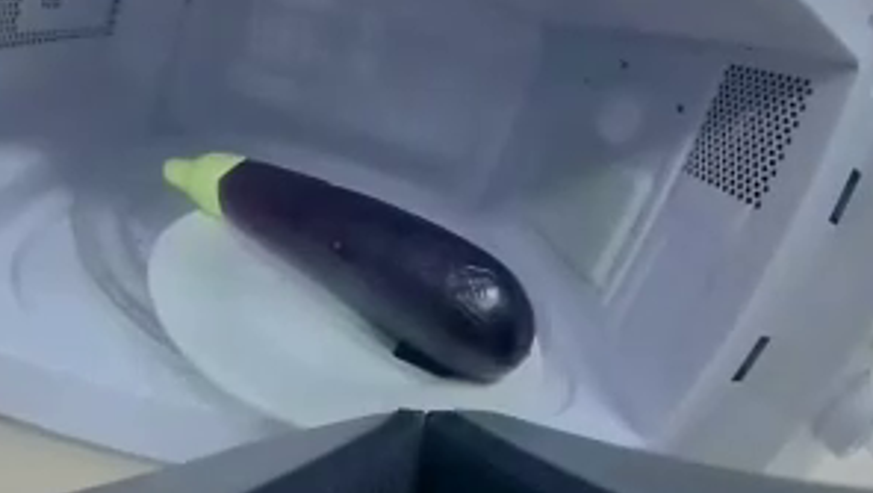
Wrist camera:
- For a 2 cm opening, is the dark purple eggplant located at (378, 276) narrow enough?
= No.
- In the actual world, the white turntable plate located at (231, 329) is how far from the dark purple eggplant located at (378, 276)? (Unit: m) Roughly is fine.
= 0.05
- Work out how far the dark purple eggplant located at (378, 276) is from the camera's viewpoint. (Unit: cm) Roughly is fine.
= 14
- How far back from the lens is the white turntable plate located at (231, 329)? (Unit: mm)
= 139
